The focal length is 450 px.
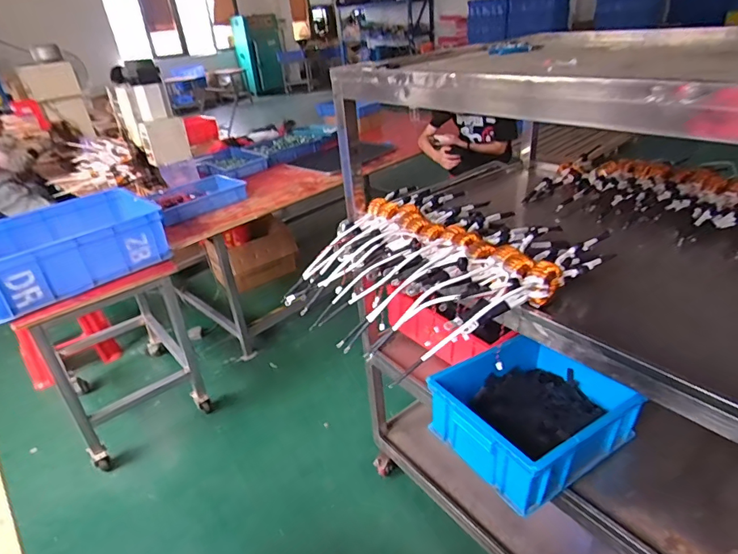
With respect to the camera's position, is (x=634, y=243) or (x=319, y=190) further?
(x=319, y=190)

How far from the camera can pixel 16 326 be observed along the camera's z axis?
140.1 cm

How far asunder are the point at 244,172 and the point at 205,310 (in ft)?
2.523

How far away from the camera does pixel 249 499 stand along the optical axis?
61.88 inches

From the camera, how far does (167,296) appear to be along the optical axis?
1673 millimetres

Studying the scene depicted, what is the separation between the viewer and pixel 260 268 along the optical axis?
2.605m

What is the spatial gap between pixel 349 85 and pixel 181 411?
1.600m

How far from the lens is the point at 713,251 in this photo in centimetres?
96.1

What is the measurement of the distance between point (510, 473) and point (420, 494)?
2.387 feet

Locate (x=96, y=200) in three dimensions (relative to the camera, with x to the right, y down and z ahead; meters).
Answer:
(-1.089, -0.304, 1.803)

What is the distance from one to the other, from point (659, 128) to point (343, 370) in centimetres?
182.5

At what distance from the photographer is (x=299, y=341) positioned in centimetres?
240.1

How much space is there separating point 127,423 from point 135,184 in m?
1.137

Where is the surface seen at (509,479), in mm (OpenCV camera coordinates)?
(267, 387, 868)

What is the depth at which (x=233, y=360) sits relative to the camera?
2251 mm

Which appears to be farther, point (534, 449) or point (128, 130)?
point (128, 130)

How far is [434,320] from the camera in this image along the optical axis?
1252 mm

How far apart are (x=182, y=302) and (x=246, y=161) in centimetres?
88.4

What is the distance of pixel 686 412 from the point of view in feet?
2.120

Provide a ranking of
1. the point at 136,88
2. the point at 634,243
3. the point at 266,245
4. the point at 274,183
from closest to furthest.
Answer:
the point at 634,243 < the point at 136,88 < the point at 274,183 < the point at 266,245

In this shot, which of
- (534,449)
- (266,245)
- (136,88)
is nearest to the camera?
(534,449)

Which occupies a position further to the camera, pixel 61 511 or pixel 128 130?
pixel 128 130

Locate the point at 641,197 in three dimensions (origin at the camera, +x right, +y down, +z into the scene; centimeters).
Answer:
(67.4, -19.6, 112.7)
